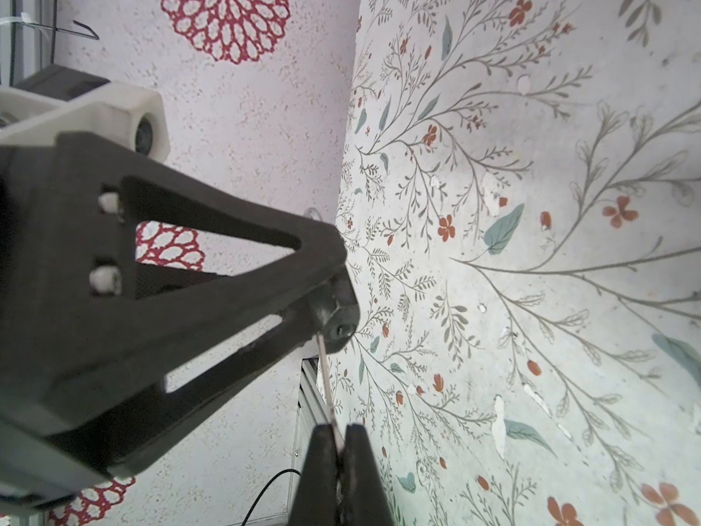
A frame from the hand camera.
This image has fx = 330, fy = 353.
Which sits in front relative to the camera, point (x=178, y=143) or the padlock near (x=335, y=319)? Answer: The padlock near (x=335, y=319).
